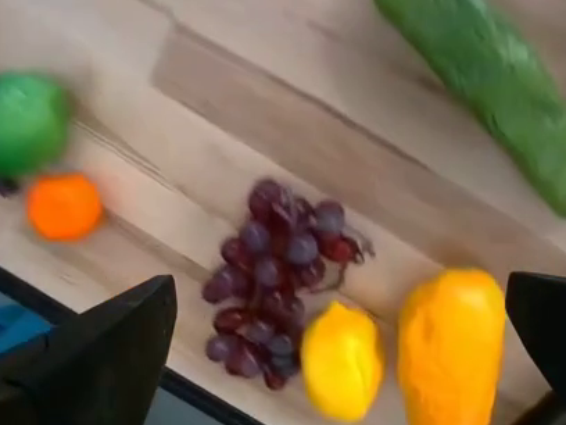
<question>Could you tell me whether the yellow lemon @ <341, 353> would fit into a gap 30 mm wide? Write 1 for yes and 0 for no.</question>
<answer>0</answer>
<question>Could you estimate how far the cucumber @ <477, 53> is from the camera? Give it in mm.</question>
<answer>191</answer>
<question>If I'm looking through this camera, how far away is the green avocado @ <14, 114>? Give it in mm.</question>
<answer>237</answer>
